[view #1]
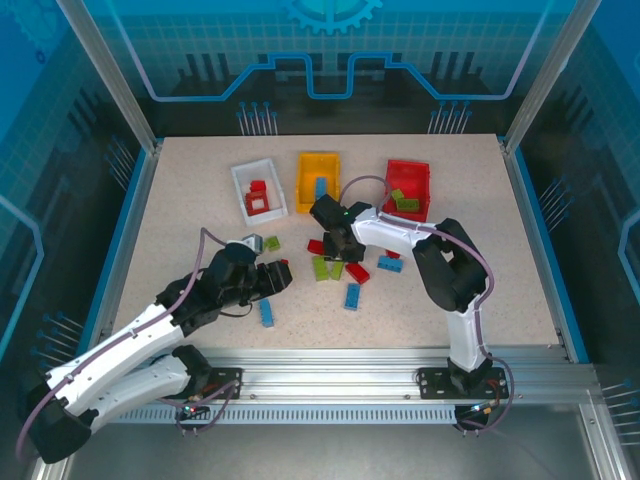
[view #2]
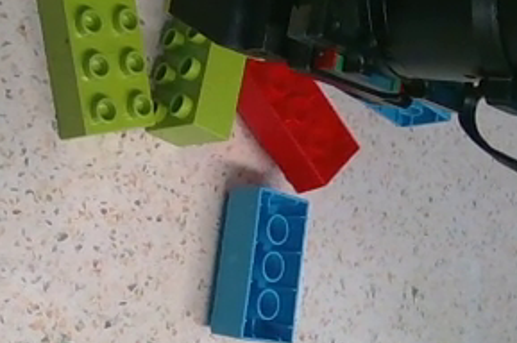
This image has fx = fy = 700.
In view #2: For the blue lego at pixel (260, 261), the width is 1.5 inches.
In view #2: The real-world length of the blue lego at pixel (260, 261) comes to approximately 2.6 inches.
